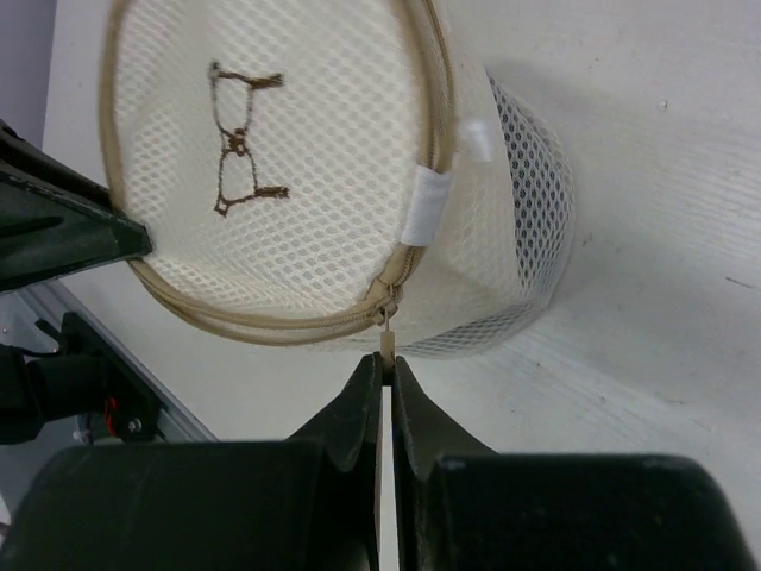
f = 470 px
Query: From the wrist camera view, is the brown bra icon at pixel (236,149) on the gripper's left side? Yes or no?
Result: Yes.
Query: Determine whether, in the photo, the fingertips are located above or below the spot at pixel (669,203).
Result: Below.
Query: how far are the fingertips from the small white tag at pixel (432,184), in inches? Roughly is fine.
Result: About 2 inches.
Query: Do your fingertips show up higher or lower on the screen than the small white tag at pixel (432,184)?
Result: Lower.
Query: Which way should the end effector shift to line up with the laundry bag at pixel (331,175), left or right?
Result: Left.
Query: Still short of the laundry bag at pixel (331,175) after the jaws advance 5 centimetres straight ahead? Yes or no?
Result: No.
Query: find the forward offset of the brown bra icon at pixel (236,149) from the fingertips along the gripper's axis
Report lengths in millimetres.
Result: About 57 millimetres.
